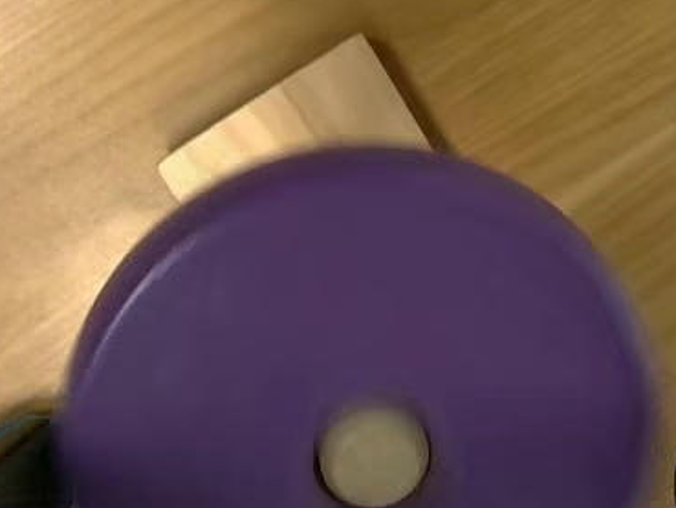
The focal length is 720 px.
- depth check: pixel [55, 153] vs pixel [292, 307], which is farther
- pixel [55, 153]
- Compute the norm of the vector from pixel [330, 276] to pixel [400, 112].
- 0.175 m
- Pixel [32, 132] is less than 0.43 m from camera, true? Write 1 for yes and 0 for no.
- 1
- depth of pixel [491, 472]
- 0.083 m
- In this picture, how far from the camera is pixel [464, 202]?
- 0.078 m
